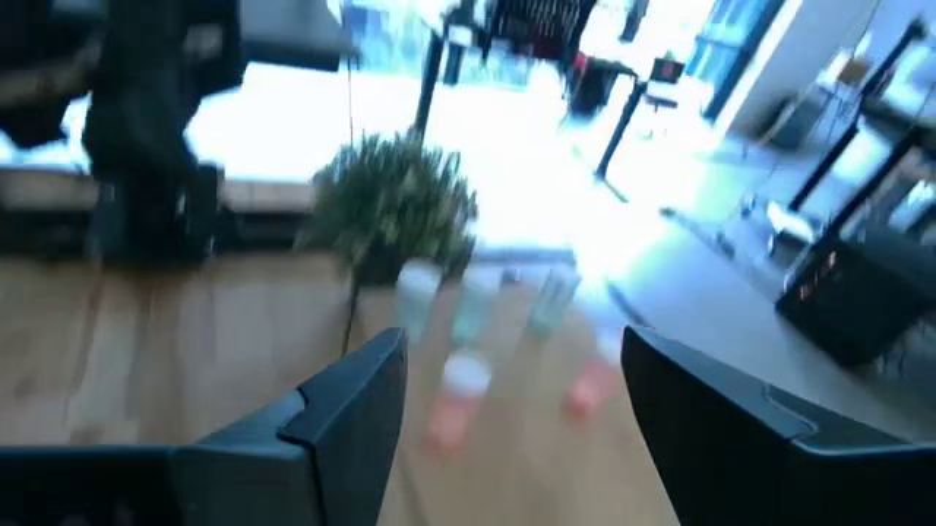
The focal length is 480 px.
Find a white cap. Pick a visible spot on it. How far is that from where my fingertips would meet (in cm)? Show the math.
Where the fingertips would meet: pixel (522, 345), depth ~ 10.9 cm
White cap: pixel (420, 275), depth ~ 31.3 cm
Forward = object depth - fingertip depth = 31.3 - 10.9 = 20.4 cm
Right of the fingertips ~ -4.8 cm
Down from the fingertips ~ -1.1 cm
Total distance = sqrt(forward**2 + right**2 + down**2) = sqrt(20.4**2 + (-4.8)**2 + (-1.1)**2) = 21.0 cm
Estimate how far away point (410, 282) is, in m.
0.304
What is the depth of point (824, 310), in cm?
226.3
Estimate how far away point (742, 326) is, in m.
2.266
